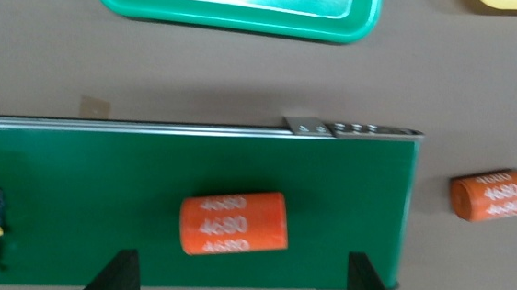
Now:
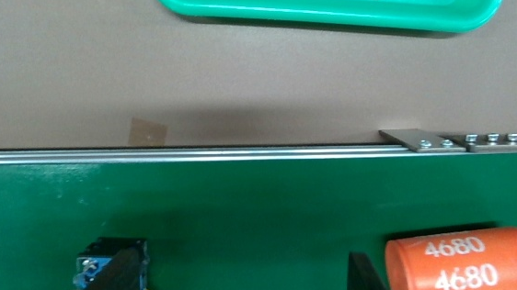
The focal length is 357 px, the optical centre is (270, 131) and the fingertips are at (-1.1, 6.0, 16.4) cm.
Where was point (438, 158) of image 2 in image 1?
[308, 140]
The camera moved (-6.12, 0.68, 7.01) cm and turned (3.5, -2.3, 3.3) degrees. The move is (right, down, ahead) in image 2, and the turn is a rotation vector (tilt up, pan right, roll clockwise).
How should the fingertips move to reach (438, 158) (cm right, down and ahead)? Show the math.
In image 1: (308, 140)
Lens distortion: small
Without the rotation = (308, 140) rotated by (-3.5, 2.3, -3.3) degrees = (324, 159)
Shift in x = 324 − 438 = -114 px
Pixels from centre = 324 − 270 = 54 px
Depth = (focal length × move right − pixels from centre × move ahead) ÷ shift = (357 × (-6.12) − 54 × 7.01) ÷ (-114) = (-2184.84 − 378.54) ÷ (-114) = -2563.38 ÷ (-114) = 22.5 cm
Right of the camera = (x − centre x) × depth ÷ focal length = (438 − 270) × 22.5 ÷ 357 = 10.6 cm
Down from the camera = (y − centre y) × depth ÷ focal length = (158 − 131) × 22.5 ÷ 357 = 1.7 cm
Offset = (right, down, depth) − fingertips = (10.6, 1.7, 22.5) − (-1.1, 6.0, 16.4) = (11.7, -4.3, 6.1) cm
Would the fingertips close on that exact spot? no
